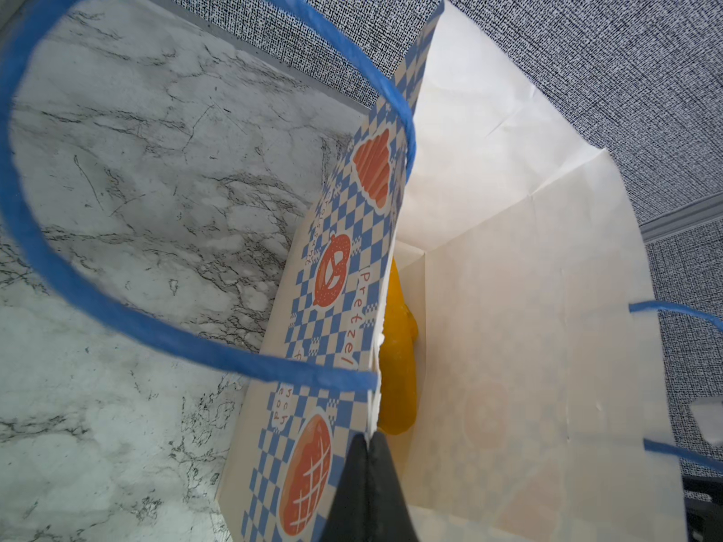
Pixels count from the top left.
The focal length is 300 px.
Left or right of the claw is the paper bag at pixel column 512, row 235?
right
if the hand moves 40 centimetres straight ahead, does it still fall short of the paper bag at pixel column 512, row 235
nope
